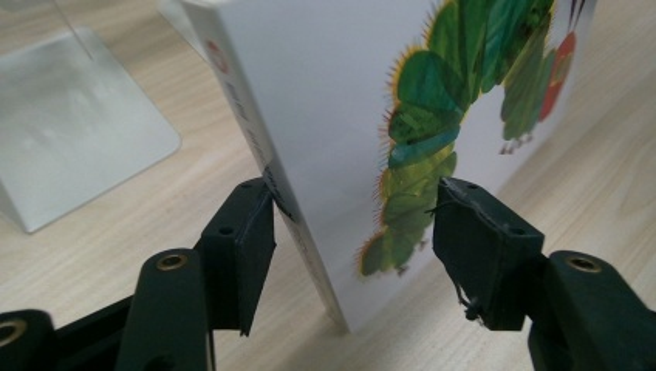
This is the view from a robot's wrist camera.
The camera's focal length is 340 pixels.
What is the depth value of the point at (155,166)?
It's 18.3 centimeters away.
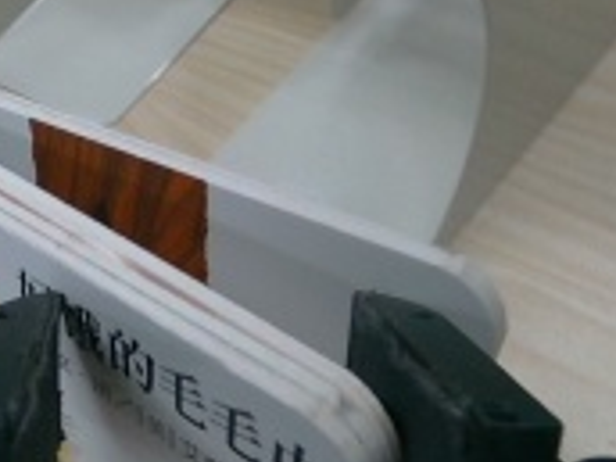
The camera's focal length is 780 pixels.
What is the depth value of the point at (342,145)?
It's 26.7 centimeters away.
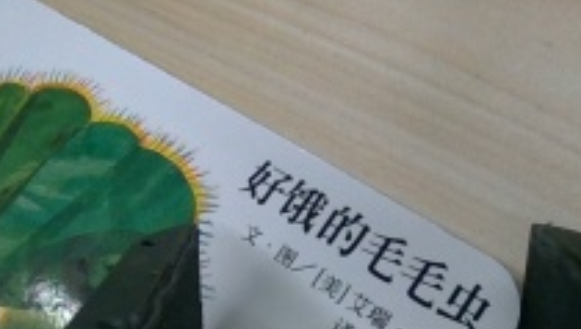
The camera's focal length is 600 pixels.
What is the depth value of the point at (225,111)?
It's 12.9 centimeters away.
